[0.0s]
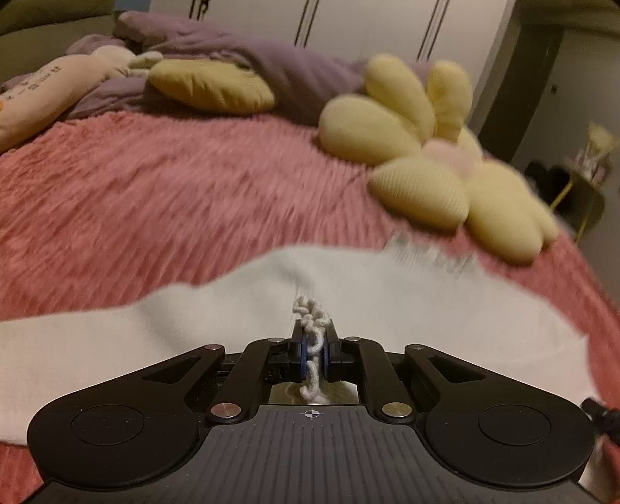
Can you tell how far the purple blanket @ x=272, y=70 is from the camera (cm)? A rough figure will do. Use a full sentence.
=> The camera depth at the purple blanket @ x=272, y=70 is 53 centimeters.
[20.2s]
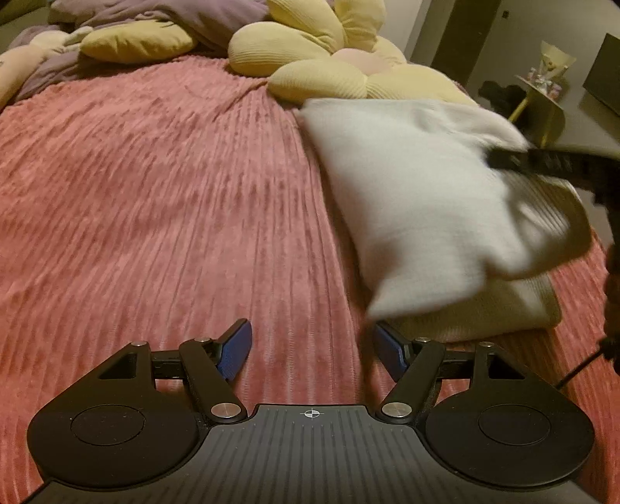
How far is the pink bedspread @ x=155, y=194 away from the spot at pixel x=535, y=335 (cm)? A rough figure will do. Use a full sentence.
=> The vector from the pink bedspread @ x=155, y=194 to the spot at pixel x=535, y=335 has a length of 36 centimeters.
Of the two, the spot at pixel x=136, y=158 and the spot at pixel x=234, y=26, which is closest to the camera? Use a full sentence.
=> Of the spot at pixel x=136, y=158 and the spot at pixel x=234, y=26, the camera is closer to the spot at pixel x=136, y=158.
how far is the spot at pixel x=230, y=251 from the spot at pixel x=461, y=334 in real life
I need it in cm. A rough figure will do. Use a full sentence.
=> As the crow flies, the spot at pixel x=461, y=334 to the spot at pixel x=230, y=251 is 17 centimeters.
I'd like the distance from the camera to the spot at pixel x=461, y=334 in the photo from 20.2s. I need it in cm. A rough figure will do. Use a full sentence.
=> The spot at pixel x=461, y=334 in the photo from 20.2s lies at roughly 16 centimeters from the camera.
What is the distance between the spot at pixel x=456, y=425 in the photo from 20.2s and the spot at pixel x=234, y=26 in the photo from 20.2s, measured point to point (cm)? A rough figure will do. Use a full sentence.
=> Taking depth into account, the spot at pixel x=456, y=425 in the photo from 20.2s and the spot at pixel x=234, y=26 in the photo from 20.2s are 71 centimeters apart.
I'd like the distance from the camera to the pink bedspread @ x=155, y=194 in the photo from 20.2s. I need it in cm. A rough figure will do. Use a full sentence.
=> From where the picture was taken, the pink bedspread @ x=155, y=194 in the photo from 20.2s is about 23 centimeters away.
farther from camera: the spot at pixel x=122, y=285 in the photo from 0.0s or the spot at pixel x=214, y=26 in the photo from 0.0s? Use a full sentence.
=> Between the spot at pixel x=122, y=285 in the photo from 0.0s and the spot at pixel x=214, y=26 in the photo from 0.0s, the more distant from the lens is the spot at pixel x=214, y=26 in the photo from 0.0s.
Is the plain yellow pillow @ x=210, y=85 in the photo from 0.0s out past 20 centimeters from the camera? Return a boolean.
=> true
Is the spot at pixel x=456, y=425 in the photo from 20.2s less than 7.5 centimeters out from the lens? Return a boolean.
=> true
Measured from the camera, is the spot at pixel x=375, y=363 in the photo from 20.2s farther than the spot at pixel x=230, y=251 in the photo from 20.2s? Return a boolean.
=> false
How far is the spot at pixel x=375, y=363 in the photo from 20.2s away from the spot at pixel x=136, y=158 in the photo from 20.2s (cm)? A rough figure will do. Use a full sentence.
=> As the crow flies, the spot at pixel x=375, y=363 in the photo from 20.2s to the spot at pixel x=136, y=158 in the photo from 20.2s is 30 centimeters.
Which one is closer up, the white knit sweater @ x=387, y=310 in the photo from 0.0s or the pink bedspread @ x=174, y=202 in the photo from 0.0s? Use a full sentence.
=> Of the white knit sweater @ x=387, y=310 in the photo from 0.0s and the pink bedspread @ x=174, y=202 in the photo from 0.0s, nearest the camera position is the white knit sweater.
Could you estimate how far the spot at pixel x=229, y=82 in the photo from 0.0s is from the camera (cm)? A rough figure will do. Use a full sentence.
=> Along the camera's viewing axis, the spot at pixel x=229, y=82 in the photo from 0.0s is 48 centimeters out.
